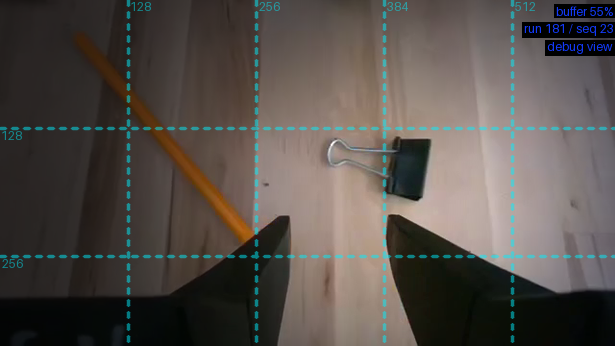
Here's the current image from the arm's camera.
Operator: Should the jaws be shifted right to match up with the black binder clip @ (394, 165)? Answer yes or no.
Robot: Yes.
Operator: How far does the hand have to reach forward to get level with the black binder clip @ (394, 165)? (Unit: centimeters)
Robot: 6.6
